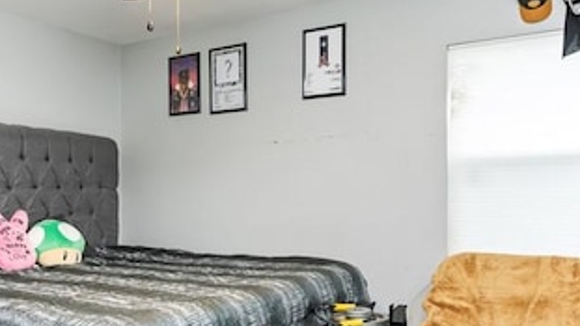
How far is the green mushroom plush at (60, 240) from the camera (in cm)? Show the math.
Endpoints: (27, 240), (86, 241)
Real size ≈ 34.6 cm
Apparent size = √((86 − 27)² + (241 − 240)²) = 59 px
Focal length ≈ 570 px
Distance = focal length × real size ÷ apparent size = 570 × 34.6 ÷ 59 = 334.3 cm
